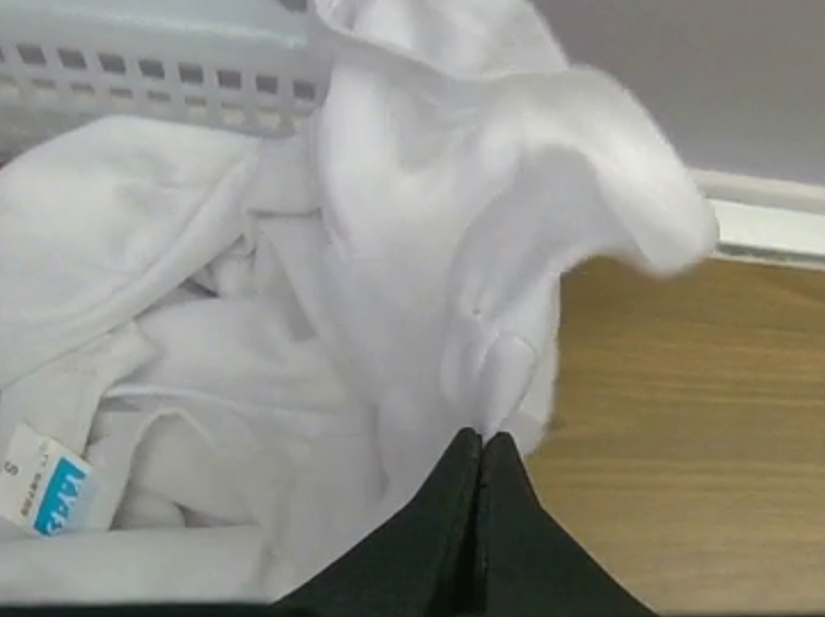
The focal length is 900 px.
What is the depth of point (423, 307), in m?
0.220
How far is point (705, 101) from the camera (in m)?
0.328
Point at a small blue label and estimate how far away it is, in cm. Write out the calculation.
Pixel: (65, 487)
Endpoints: (48, 533), (72, 461)
Apparent size = √((72 − 48)² + (533 − 461)²) = 76 px
Physical size ≈ 1.8 cm
Distance = focal length × physical size ÷ apparent size = 900 × 1.8 ÷ 76 = 21.3 cm
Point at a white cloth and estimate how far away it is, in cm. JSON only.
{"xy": [252, 325], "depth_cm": 25.2}
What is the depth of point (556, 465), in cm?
33.5
